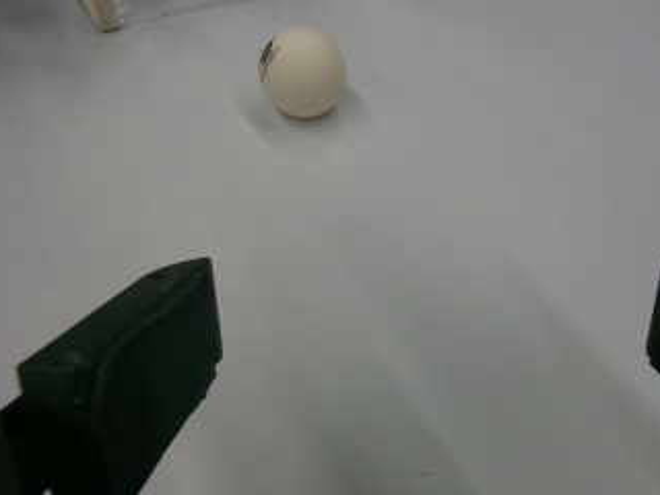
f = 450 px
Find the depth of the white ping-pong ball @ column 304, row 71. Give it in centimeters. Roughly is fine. 19 cm.
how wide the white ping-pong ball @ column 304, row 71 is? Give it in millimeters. 38 mm.
